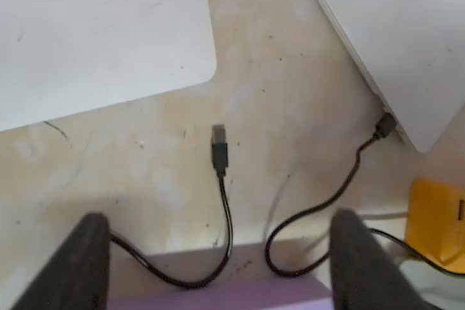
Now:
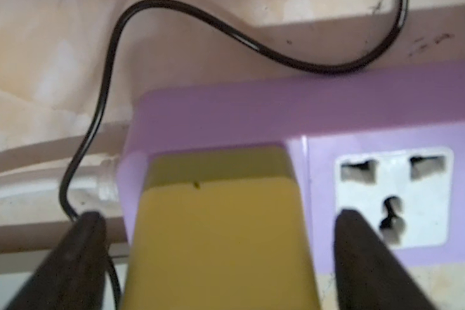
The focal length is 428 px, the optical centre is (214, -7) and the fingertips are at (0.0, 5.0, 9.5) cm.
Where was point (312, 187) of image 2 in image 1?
out of view
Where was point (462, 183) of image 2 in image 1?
out of view
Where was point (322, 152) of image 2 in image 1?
out of view
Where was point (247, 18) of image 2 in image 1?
[144, 249]
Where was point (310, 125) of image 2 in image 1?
out of view
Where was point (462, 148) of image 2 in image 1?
out of view
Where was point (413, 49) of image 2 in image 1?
[233, 271]
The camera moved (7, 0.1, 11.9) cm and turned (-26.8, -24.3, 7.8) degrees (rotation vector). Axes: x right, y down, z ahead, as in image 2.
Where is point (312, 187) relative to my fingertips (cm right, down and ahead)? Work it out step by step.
Same point in image 1: out of view, so can't triangulate
Depth by eye ≈ 12.5 cm
Right of the camera ≈ 2.9 cm
Down from the camera ≈ 5.3 cm
Offset = (right, down, depth) - fingertips = (2.9, 5.3, 12.5) - (0.0, 5.0, 9.5) = (2.9, 0.3, 3.0) cm
If I closed now, would that point be between the fingertips? no
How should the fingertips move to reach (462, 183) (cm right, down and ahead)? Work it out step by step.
Same point in image 1: out of view, so can't triangulate
Depth by eye ≈ 12.5 cm
Right of the camera ≈ 7.3 cm
Down from the camera ≈ 5.2 cm
Offset = (right, down, depth) - fingertips = (7.3, 5.2, 12.5) - (0.0, 5.0, 9.5) = (7.3, 0.2, 3.0) cm
If I closed now, would that point be between the fingertips? no
